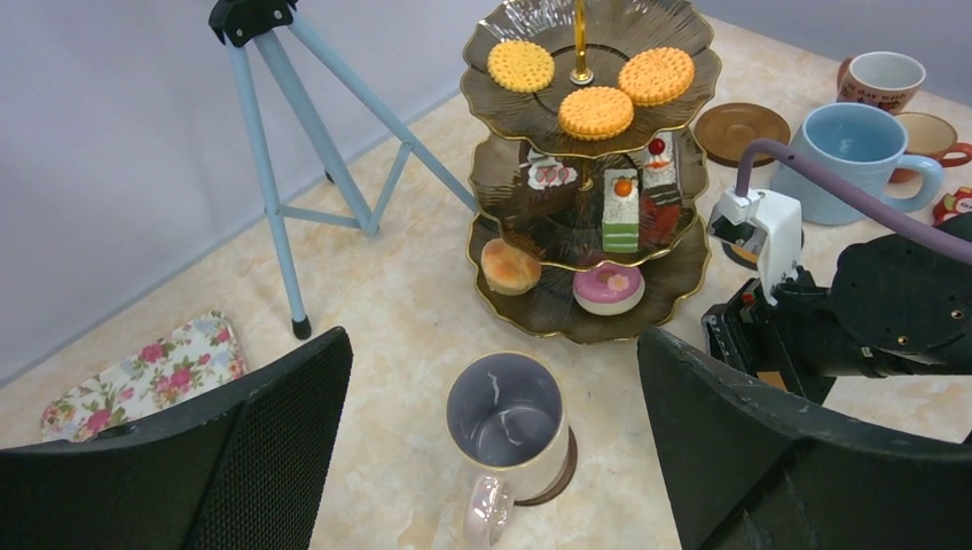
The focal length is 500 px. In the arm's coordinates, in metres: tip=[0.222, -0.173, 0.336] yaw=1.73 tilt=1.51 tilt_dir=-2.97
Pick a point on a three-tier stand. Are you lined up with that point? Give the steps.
Three-tier stand: pixel (633, 25)
Spot straight below the gripper: (561, 531)
Gap right in the image ≈ 0.092 m
Gap up in the image ≈ 0.289 m
Image right, in the arm's axes = (cos(yaw), sin(yaw)) = (cos(1.73), sin(1.73)) = (-0.159, 0.987)
Image up, in the arm's axes = (-sin(yaw), cos(yaw)) = (-0.987, -0.159)
Move = gap right × image right + gap up × image up = 0.092 × (-0.159, 0.987) + 0.289 × (-0.987, -0.159) = (-0.300, 0.045) m
Target = tip + move = (0.222, -0.173) + (-0.300, 0.045) = (-0.078, -0.128) m
Length of the move = √((-0.300)² + 0.045²) = 0.303 m
Lined up (within 0.02 m)? 0.303 ≥ 0.02, so no
